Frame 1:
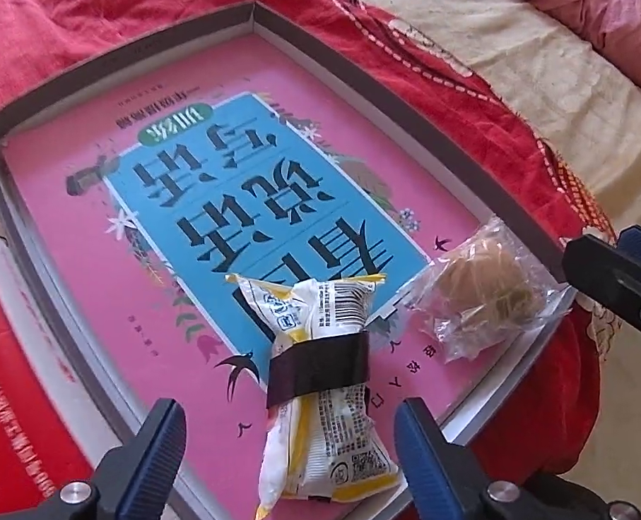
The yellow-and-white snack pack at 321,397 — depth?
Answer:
approximately 153 mm
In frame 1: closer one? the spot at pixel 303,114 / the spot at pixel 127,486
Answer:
the spot at pixel 127,486
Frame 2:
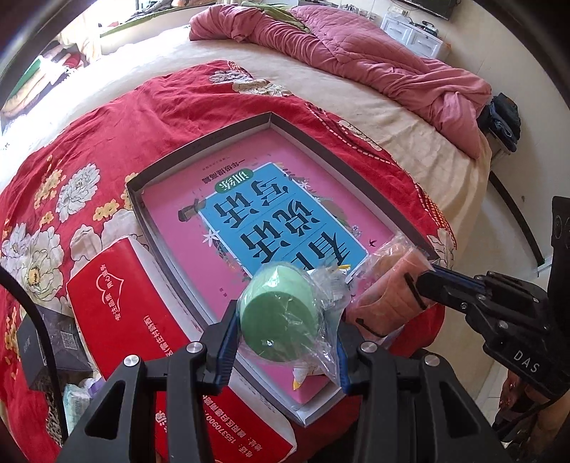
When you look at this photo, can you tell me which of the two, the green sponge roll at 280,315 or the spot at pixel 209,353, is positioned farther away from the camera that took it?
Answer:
the green sponge roll at 280,315
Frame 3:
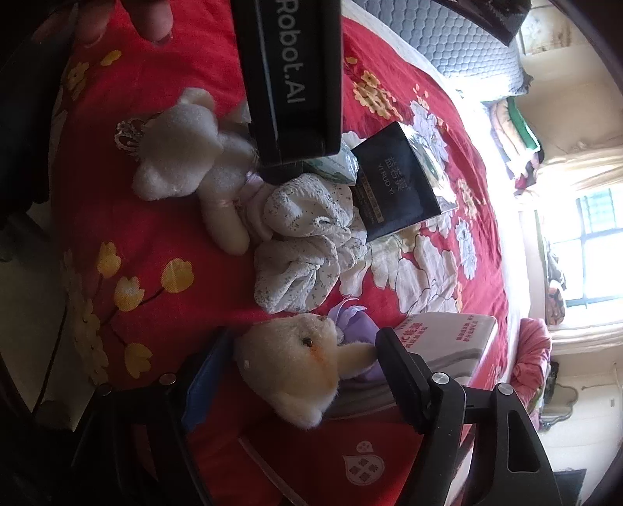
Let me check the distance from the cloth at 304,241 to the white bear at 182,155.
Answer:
approximately 67 mm
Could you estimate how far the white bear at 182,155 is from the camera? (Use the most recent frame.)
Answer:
approximately 82 mm
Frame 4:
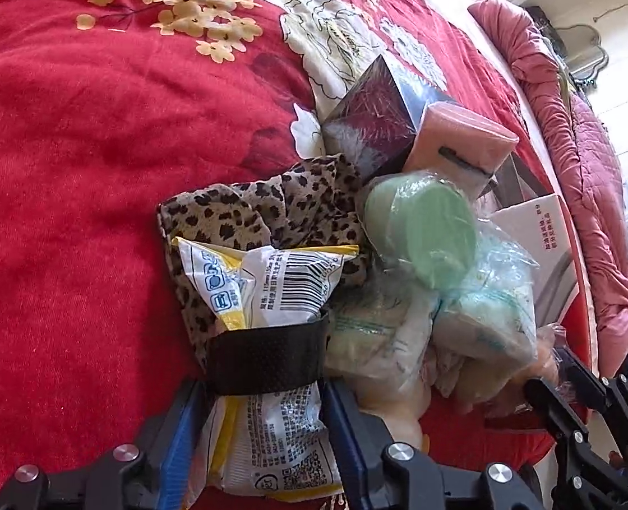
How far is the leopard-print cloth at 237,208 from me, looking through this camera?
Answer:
approximately 135 mm
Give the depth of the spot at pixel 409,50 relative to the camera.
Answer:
approximately 347 mm
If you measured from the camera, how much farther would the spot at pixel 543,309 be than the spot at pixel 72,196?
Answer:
approximately 108 mm
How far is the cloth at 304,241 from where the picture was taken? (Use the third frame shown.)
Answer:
approximately 112 mm
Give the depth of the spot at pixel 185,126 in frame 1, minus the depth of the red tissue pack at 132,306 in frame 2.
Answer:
149 mm
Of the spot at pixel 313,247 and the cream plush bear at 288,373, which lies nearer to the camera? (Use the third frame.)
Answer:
the cream plush bear at 288,373
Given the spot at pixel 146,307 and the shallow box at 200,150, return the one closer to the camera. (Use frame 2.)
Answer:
the spot at pixel 146,307
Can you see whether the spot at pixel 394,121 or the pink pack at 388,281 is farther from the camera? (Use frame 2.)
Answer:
the spot at pixel 394,121
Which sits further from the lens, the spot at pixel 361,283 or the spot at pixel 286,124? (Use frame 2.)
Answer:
the spot at pixel 286,124
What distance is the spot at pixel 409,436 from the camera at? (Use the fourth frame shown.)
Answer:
approximately 125 mm
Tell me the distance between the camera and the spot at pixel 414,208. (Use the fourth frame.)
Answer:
approximately 122 mm
